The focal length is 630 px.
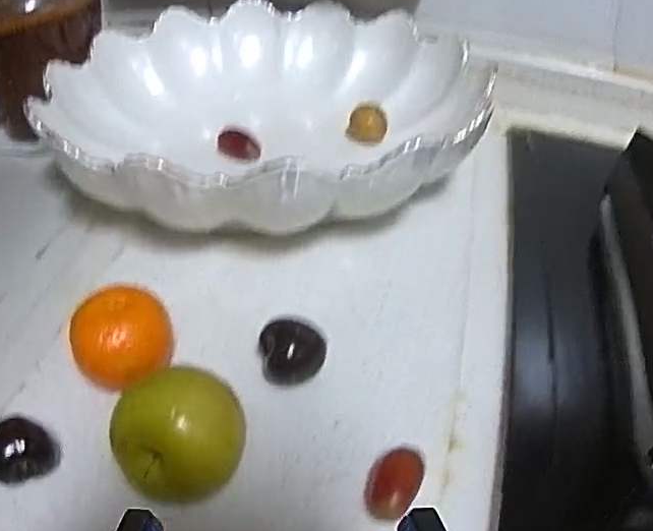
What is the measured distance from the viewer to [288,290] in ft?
1.020

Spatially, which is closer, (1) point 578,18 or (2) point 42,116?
(2) point 42,116

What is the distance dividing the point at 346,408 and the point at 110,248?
0.170m

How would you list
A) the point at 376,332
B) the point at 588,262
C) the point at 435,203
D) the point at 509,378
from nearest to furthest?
the point at 509,378
the point at 376,332
the point at 588,262
the point at 435,203

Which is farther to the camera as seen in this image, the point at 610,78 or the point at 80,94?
the point at 610,78

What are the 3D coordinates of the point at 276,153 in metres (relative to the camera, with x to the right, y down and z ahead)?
(-0.032, -0.074, 0.405)

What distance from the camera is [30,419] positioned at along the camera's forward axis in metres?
0.221

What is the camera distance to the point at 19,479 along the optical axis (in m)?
0.212

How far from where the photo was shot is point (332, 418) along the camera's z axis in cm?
24.9

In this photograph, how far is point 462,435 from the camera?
0.794ft

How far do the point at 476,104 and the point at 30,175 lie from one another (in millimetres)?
305

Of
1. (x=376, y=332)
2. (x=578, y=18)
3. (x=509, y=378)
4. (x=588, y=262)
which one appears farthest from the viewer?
(x=578, y=18)

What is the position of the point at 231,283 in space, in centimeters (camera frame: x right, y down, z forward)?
(-4.8, 0.9, 31.4)

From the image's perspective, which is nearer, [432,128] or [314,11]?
[432,128]

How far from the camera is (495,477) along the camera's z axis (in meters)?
0.226

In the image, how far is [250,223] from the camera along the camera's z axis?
0.997 feet

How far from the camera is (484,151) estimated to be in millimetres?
431

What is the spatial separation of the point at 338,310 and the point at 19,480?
0.535 feet

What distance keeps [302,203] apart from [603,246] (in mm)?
179

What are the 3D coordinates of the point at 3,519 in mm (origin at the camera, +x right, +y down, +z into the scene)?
(-125, 95, 205)

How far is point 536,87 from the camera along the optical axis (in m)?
0.479

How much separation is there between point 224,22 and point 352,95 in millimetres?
120

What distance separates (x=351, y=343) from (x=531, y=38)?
32.9 centimetres
